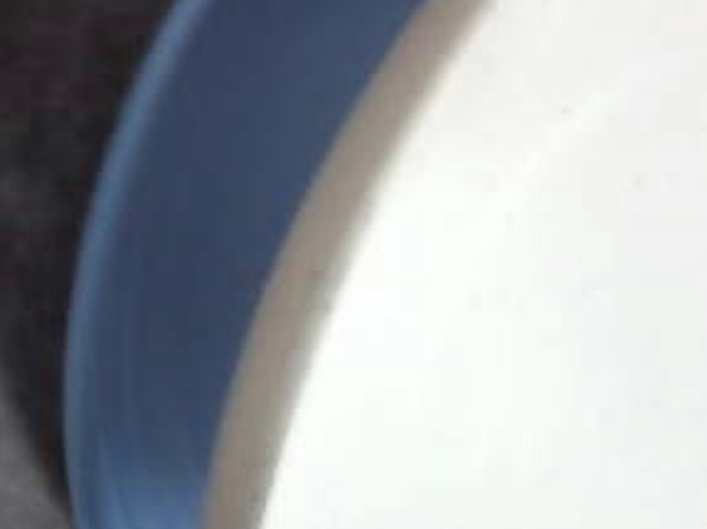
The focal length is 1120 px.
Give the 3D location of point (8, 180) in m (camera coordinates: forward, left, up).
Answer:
(0.162, 0.051, 0.013)

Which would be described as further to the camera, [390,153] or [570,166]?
[570,166]

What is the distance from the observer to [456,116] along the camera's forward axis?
0.120 m

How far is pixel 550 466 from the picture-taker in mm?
154

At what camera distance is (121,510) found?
0.186 meters

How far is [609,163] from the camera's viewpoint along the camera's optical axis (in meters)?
0.138

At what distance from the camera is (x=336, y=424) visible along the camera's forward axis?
123mm

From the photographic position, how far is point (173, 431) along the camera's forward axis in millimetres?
179

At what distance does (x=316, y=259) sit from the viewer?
78mm

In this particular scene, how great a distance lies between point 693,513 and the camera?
0.603 feet

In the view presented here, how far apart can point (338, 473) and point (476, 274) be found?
0.091 feet

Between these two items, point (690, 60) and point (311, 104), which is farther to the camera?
point (311, 104)

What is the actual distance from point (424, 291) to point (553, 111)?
0.079 ft

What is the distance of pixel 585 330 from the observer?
0.485ft

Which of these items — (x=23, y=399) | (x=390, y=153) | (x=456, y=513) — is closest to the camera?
(x=390, y=153)

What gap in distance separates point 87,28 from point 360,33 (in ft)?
0.141

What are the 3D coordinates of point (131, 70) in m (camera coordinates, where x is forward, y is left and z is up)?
(0.169, 0.034, 0.030)

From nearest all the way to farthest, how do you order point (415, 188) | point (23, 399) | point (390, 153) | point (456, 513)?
point (390, 153) → point (415, 188) → point (456, 513) → point (23, 399)

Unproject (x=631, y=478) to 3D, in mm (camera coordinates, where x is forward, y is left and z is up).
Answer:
(168, -40, -31)

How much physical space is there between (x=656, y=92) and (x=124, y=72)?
0.076 metres
